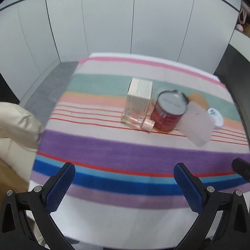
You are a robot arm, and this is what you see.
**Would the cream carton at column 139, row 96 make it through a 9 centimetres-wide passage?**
Yes.

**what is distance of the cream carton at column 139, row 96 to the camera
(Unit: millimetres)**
198

